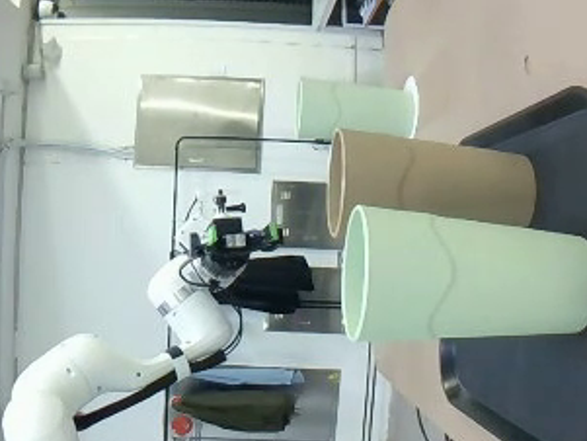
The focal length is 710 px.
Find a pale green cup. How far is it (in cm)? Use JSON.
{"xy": [426, 276], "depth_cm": 40.3}
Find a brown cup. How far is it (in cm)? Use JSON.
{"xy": [379, 170], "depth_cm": 50.4}
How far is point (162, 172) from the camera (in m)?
4.428
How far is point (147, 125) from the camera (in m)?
4.459
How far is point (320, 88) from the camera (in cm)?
90.6
